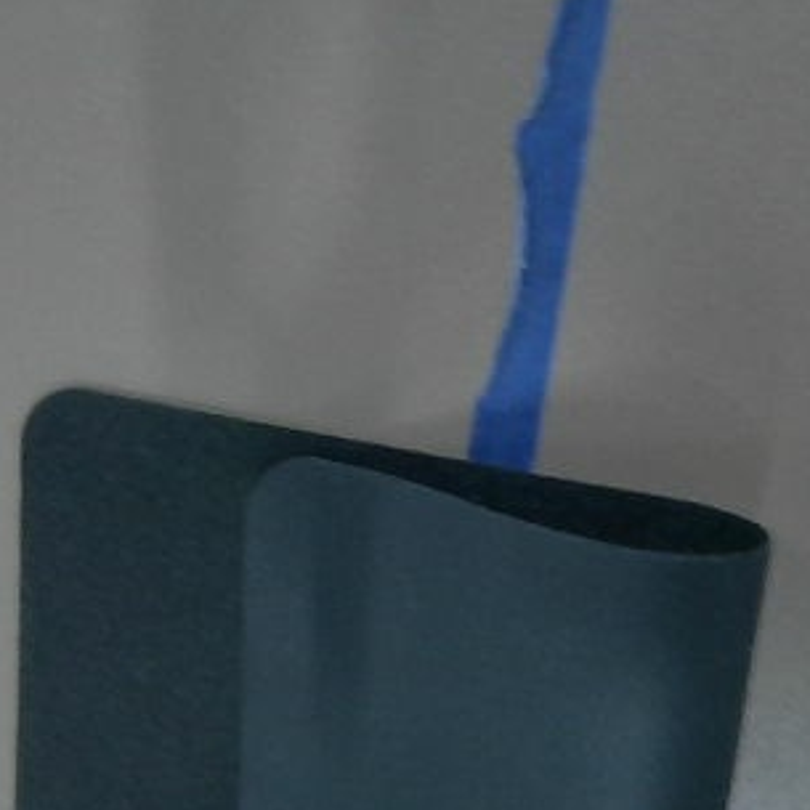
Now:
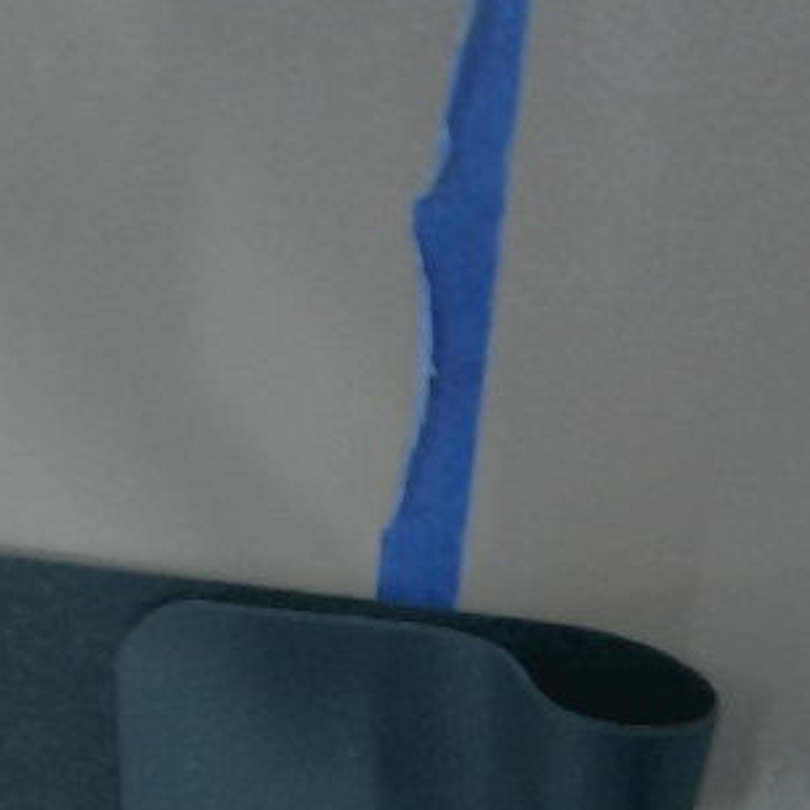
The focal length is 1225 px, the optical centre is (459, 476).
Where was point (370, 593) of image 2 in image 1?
[462, 452]
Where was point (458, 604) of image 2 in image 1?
[532, 465]
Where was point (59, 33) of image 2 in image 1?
out of view
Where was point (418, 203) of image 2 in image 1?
[519, 126]
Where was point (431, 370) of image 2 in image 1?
[523, 264]
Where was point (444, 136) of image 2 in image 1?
[544, 74]
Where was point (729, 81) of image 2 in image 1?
[773, 34]
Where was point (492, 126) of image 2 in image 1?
[583, 66]
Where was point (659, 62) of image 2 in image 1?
[718, 18]
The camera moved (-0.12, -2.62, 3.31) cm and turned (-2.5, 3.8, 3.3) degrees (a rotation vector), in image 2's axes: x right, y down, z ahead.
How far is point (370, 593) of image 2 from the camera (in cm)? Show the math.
Match in image 1: (462, 452)
Lens distortion: small
Corrected for the turn = (462, 452) rotated by (2.5, -3.8, -3.3) degrees = (378, 401)
Disparity in y = 401 − 593 = -192 px
Pixels from centre = 401 − 476 = -75 px
Depth = (focal length × move down − pixels from centre × move ahead) / disparity = (1225 × (-2.62) − (-75) × 3.31) / (-192) = (-3209.5 − (-248.25)) / (-192) = -2961.25 / (-192) = 15.4 cm
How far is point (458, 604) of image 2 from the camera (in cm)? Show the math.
Match in image 1: (532, 465)
Lens distortion: small
Corrected for the turn = (532, 465) rotated by (2.5, -3.8, -3.3) degrees = (448, 410)
Disparity in y = 410 − 604 = -194 px
Pixels from centre = 410 − 476 = -66 px
Depth = (focal length × move down − pixels from centre × move ahead) / disparity = (1225 × (-2.62) − (-66) × 3.31) / (-194) = (-3209.5 − (-218.46)) / (-194) = -2991.04 / (-194) = 15.4 cm
